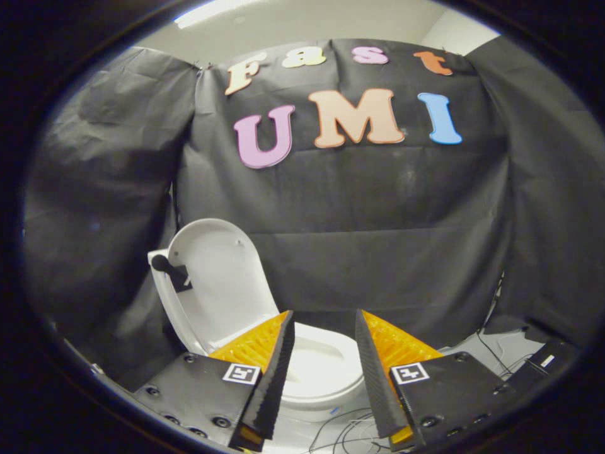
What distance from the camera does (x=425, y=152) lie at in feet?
2.005

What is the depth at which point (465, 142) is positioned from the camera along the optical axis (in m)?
0.548

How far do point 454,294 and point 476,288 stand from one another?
0.117m

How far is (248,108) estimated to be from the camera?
792 millimetres

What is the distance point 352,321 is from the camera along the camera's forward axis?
2.480 feet

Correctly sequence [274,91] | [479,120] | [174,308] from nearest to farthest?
[174,308] → [479,120] → [274,91]

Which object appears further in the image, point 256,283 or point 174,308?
point 256,283

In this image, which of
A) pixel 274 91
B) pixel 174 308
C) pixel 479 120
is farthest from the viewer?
pixel 274 91

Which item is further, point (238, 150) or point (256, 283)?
point (238, 150)

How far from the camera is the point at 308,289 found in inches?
31.23

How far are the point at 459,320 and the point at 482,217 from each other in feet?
1.673

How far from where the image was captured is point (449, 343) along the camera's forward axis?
23.69 inches

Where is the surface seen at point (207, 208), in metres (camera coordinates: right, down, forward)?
(-0.446, -0.102, 0.894)

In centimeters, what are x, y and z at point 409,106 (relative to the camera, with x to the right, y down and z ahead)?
(38.7, -54.8, 58.8)

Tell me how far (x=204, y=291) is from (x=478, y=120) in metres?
1.231

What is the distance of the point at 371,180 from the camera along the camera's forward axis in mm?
691

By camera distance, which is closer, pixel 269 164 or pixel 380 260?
pixel 380 260

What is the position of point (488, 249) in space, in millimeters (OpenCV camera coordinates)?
(718, 93, 561)

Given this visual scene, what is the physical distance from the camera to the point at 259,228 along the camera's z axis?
0.840m

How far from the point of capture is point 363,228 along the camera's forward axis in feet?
2.368

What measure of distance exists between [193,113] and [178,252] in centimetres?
92.1

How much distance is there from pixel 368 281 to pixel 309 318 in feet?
1.043

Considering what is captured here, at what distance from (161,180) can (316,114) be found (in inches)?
29.97
